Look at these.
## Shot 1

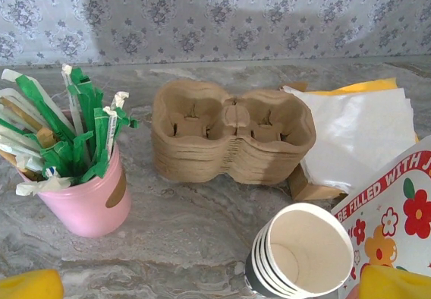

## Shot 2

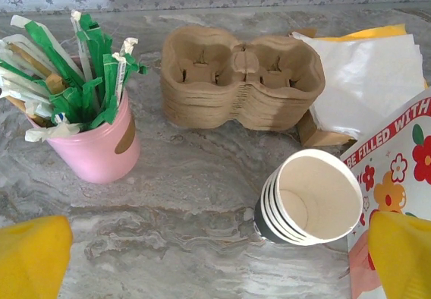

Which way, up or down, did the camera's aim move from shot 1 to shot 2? down
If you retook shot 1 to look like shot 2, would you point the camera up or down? down
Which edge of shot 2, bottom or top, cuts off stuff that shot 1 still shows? top
